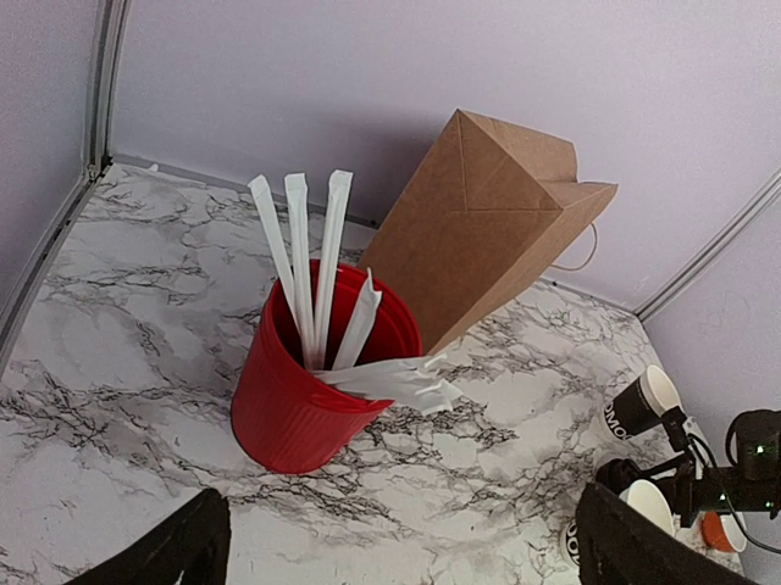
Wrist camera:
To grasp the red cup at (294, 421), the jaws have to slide left.
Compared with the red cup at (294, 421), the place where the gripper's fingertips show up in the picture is lower.
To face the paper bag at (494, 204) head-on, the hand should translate 3in to the right and 1in up.
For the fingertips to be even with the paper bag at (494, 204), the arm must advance 10in.
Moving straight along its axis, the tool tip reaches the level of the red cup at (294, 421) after 5in.
